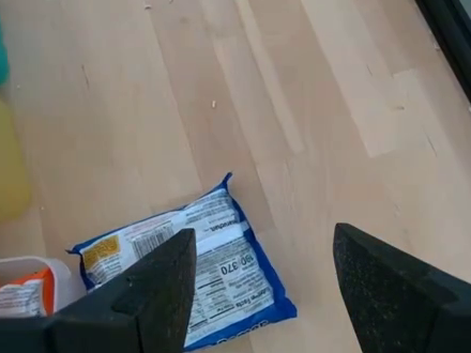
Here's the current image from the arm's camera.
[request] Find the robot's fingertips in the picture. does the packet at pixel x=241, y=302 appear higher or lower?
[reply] lower
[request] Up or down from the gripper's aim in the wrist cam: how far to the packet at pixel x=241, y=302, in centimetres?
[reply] down 10.4 cm
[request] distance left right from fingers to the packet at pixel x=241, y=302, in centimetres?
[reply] left 0.2 cm
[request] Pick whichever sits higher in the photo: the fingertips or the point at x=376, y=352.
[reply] the fingertips
